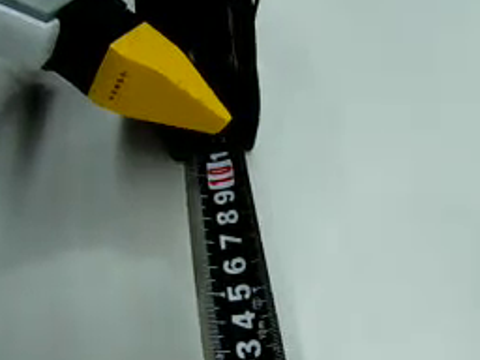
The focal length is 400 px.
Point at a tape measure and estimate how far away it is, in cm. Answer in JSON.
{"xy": [242, 334], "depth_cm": 11.5}
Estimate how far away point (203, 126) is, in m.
0.14
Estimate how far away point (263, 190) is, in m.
0.17
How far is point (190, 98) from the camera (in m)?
0.13
